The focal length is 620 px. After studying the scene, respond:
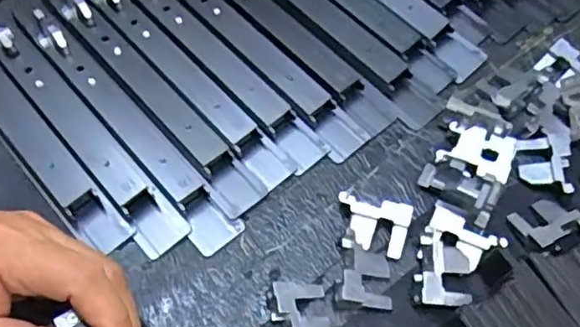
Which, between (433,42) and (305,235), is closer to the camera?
(305,235)

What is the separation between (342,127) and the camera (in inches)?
13.40

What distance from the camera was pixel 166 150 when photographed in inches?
12.71

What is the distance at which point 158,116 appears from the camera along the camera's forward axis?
334 mm

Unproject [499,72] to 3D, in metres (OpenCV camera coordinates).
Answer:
(0.123, -0.053, 0.369)

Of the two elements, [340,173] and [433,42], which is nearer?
[340,173]

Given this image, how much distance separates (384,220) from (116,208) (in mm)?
132

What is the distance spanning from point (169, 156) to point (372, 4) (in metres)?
0.15

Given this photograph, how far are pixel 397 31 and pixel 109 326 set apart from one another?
0.758 feet

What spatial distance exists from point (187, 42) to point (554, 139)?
0.21m

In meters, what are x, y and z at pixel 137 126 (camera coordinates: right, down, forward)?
(-0.081, -0.020, 0.329)

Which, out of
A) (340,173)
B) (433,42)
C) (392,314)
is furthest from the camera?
(433,42)

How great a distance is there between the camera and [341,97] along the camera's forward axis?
343mm

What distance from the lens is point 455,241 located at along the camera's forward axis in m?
0.30

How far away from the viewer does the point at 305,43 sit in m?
0.36

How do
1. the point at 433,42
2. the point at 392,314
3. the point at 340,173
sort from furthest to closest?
the point at 433,42 > the point at 340,173 > the point at 392,314

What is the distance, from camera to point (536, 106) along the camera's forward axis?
34.6cm

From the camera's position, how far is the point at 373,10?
0.37 meters

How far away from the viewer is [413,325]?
28.9 centimetres

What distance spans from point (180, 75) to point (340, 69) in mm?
90

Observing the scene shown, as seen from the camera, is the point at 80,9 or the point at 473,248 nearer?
the point at 473,248

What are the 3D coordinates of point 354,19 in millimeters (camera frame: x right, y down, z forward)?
(38, -85, 369)

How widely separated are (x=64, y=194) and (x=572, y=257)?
0.797 ft
